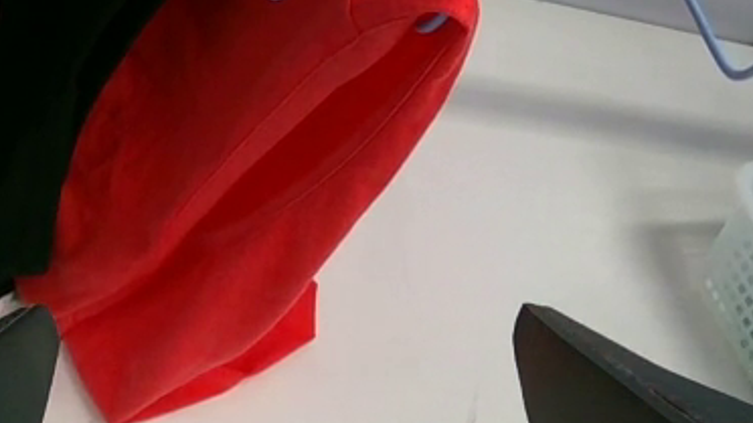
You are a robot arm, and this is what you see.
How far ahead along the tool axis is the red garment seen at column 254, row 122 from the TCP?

Estimated 5.4 in.

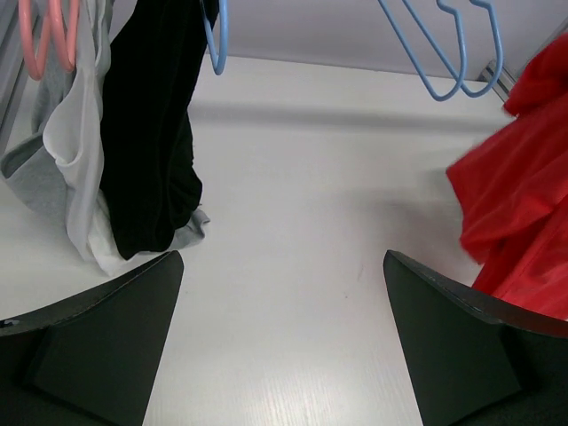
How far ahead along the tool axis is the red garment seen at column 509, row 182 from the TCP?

Estimated 6.8 in.

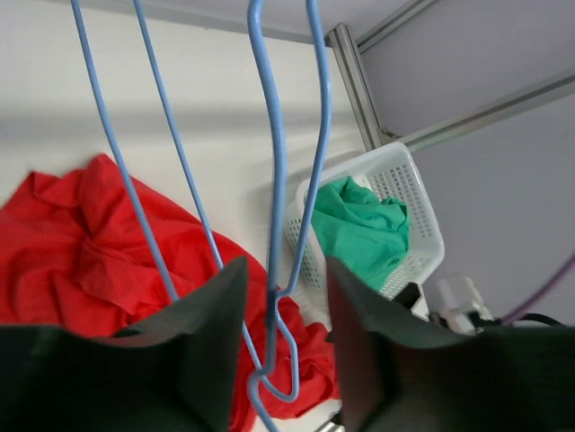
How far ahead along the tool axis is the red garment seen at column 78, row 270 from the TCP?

Estimated 4.8 in.

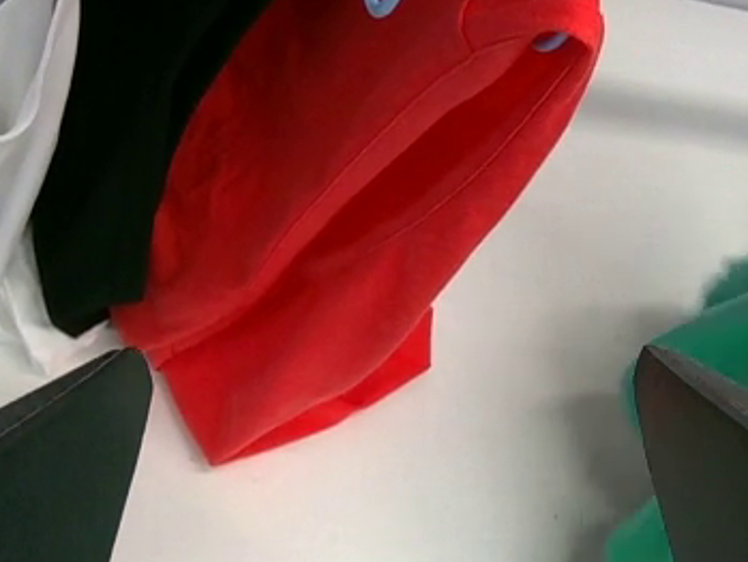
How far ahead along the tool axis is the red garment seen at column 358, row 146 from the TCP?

Estimated 5.2 in.

